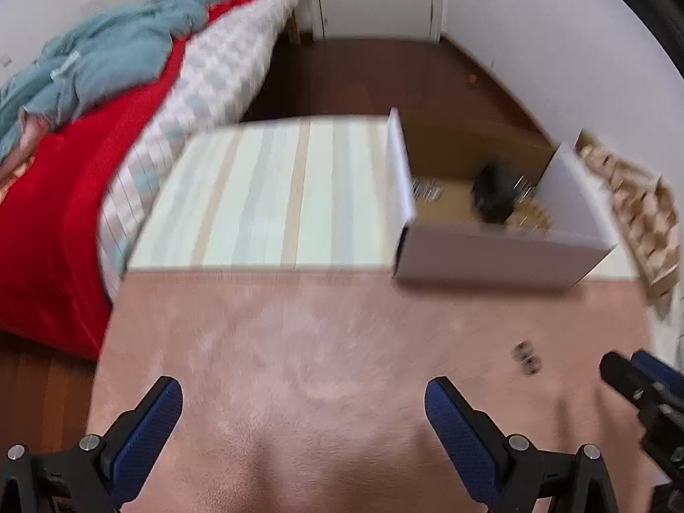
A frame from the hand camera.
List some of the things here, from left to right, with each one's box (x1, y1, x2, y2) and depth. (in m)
1. white cardboard box: [387, 109, 618, 290], 0.176 m
2. black plastic part: [472, 163, 520, 224], 0.193 m
3. small metal nut: [512, 341, 534, 361], 0.181 m
4. small metal nut: [521, 356, 542, 376], 0.174 m

